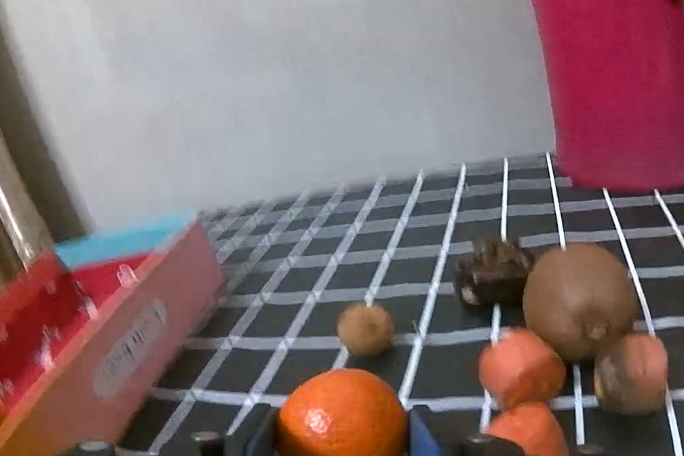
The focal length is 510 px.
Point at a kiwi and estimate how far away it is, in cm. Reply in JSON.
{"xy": [581, 300], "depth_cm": 18.5}
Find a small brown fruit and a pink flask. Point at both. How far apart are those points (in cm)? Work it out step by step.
Small brown fruit: pixel (366, 329), depth ≈ 24.8 cm
Pink flask: pixel (612, 5), depth ≈ 25.9 cm
Offset in the image plane ≈ 26.8 cm
Depth offset = 25.9 − 24.8 = 1.1 cm
Distance = √(offset in the image plane² + depth offset²) = √(26.8² + 1.1²) = 26.8 cm
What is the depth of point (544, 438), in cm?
15.6
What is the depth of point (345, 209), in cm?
43.9
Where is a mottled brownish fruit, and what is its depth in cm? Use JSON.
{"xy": [630, 373], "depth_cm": 16.0}
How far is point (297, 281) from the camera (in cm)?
35.1
